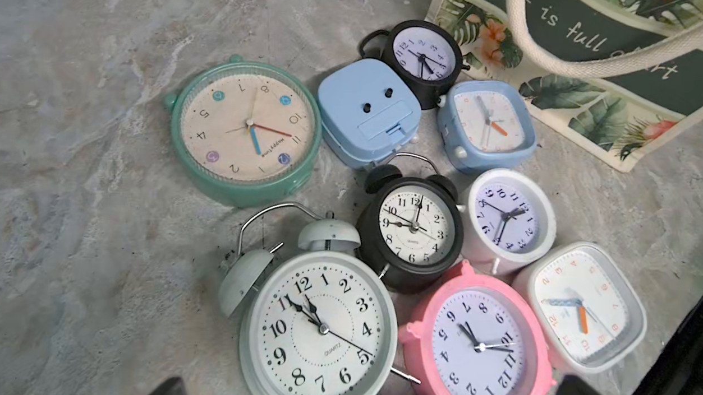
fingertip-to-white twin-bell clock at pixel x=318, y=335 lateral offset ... 1.5 in to the left
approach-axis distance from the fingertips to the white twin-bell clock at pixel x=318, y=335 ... 4.8 in
